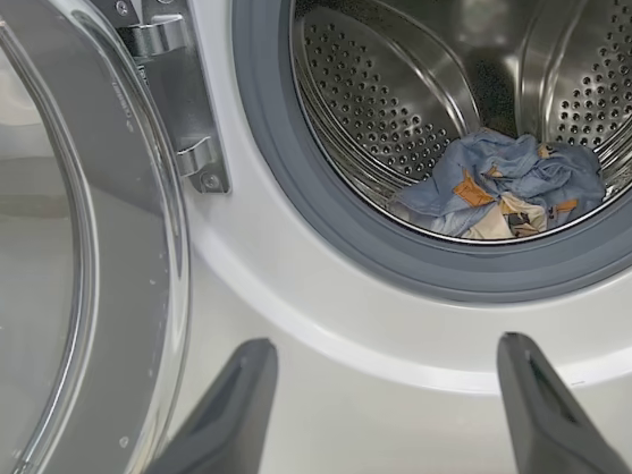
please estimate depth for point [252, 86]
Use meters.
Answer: 0.351 m.
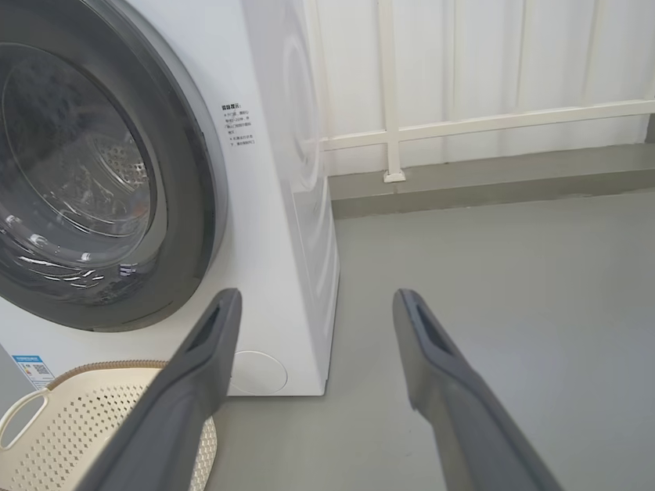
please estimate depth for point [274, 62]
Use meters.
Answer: 0.449 m.
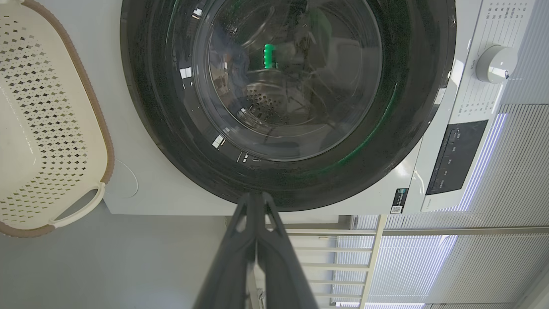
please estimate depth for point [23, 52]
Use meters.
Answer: 0.330 m.
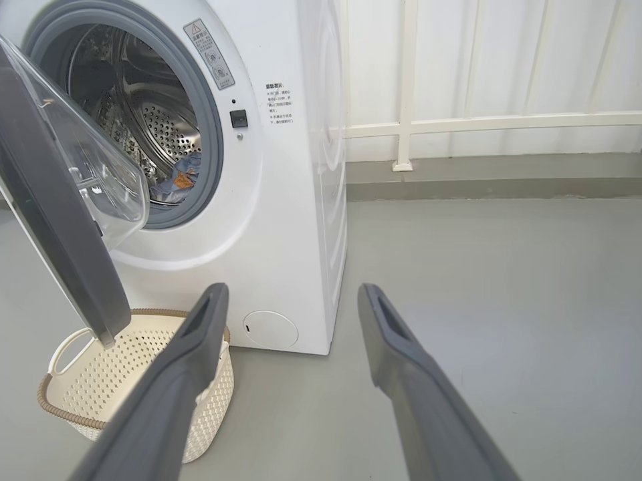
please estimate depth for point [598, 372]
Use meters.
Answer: 0.576 m.
